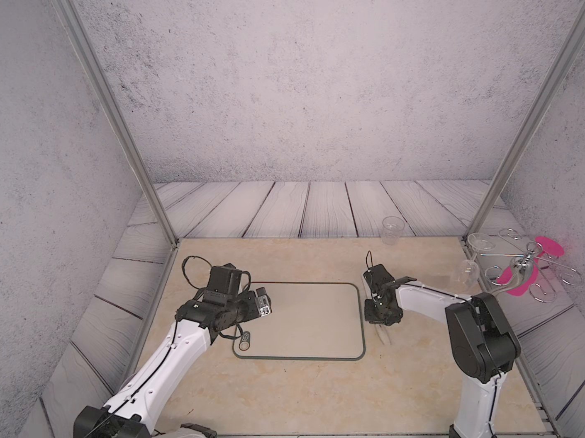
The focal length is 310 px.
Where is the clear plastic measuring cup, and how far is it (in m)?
(393, 226), 1.221 m
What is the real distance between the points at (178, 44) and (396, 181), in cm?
74.9
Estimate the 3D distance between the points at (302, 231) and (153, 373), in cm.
86.5
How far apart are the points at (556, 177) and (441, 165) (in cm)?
31.1
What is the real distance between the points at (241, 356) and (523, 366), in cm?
84.7
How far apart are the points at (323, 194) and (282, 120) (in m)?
0.297
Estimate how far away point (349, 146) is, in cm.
98.8
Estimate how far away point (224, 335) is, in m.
0.661
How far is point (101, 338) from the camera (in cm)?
84.8
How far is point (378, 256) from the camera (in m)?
1.185
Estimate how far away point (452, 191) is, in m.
1.108
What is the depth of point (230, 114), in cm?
91.5
